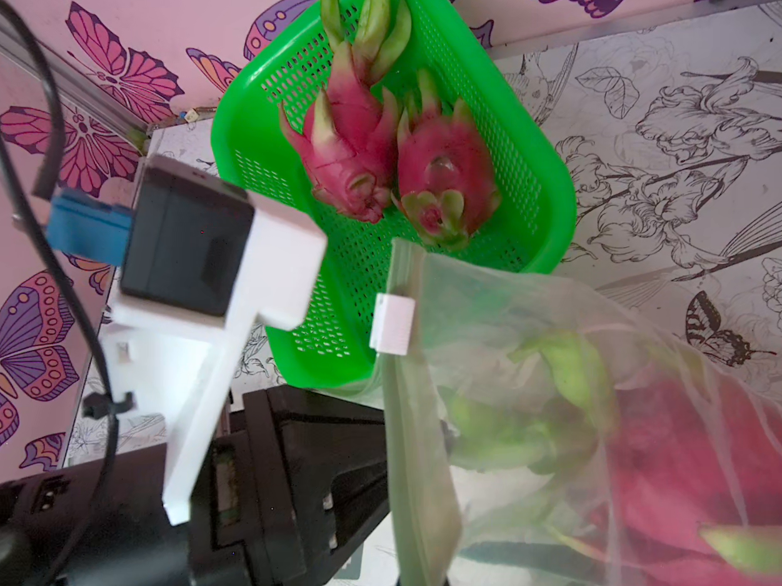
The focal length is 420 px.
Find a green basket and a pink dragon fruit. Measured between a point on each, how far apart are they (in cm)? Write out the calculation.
Green basket: at (324, 355), depth ≈ 39.2 cm
Pink dragon fruit: at (449, 201), depth ≈ 33.7 cm
Difference across the image ≈ 16.1 cm
Depth difference = 39.2 - 33.7 = 5.5 cm
Straight-line distance = sqrt(difference across the image^2 + depth difference^2) = sqrt(16.1^2 + 5.5^2) = 17.0 cm
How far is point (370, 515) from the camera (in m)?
0.180
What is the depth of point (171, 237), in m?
0.102
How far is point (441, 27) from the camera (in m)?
0.373
